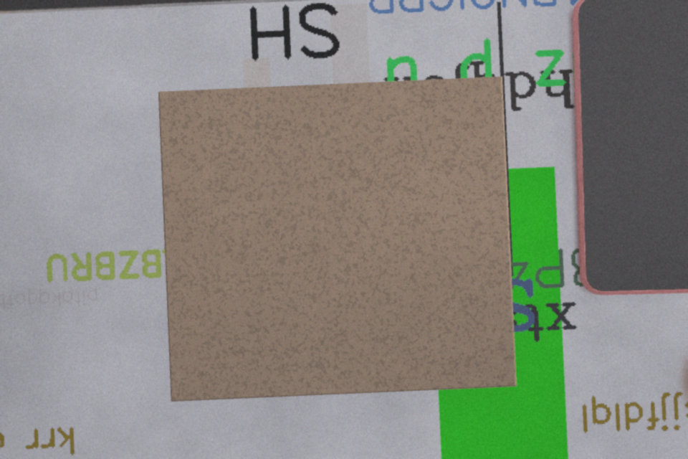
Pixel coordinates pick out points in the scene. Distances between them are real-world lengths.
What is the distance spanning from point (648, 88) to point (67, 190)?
0.994ft

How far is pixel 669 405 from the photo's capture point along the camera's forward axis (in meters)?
0.721

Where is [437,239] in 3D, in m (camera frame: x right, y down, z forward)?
(0.045, 0.005, 0.673)

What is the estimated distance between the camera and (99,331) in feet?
2.370

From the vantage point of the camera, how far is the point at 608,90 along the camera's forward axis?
0.717 metres

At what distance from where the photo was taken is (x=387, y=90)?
26.54 inches

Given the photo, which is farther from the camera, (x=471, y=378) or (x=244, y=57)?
(x=244, y=57)

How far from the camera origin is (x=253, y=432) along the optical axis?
721 mm

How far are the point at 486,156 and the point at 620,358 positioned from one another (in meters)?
0.134

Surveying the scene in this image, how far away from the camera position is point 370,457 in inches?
28.39

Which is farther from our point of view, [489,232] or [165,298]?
[165,298]

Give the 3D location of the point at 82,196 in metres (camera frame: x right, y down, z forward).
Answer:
(-0.135, -0.017, 0.724)

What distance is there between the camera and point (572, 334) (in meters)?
0.722

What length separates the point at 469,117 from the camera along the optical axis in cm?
67.4

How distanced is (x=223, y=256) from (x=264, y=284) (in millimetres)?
24

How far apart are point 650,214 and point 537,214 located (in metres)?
0.057
